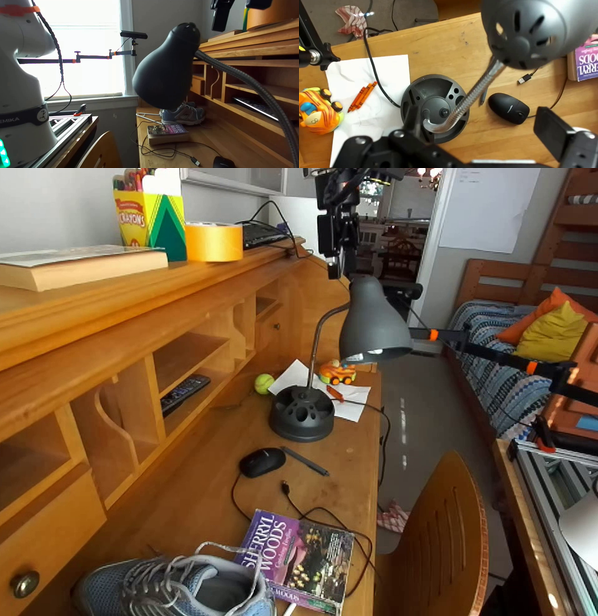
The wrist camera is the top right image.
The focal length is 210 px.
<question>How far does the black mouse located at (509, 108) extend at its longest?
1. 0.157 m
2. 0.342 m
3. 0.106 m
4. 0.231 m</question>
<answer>3</answer>
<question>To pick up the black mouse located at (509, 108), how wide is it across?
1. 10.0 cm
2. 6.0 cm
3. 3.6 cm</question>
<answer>2</answer>
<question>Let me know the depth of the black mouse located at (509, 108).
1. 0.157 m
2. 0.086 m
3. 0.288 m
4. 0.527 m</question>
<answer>4</answer>
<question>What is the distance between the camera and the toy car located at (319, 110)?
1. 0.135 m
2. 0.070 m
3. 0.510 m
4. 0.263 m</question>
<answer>3</answer>
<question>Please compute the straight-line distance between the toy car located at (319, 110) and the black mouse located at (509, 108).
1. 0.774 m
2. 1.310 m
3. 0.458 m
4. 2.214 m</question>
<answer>3</answer>
